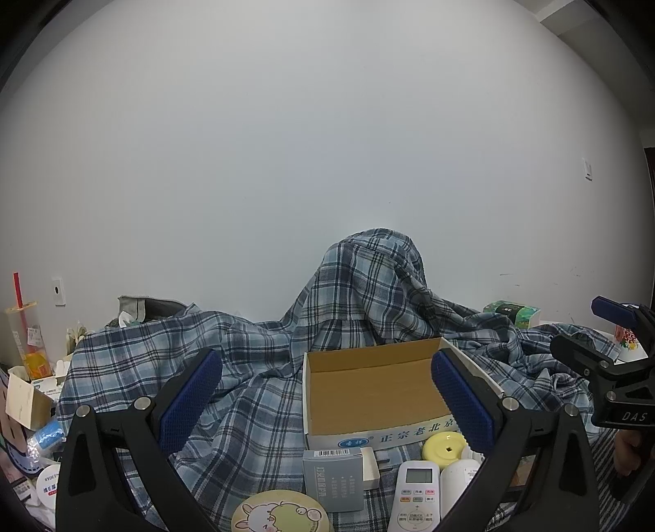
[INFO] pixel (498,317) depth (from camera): 382mm
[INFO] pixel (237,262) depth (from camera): 518mm
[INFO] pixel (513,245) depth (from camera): 581mm
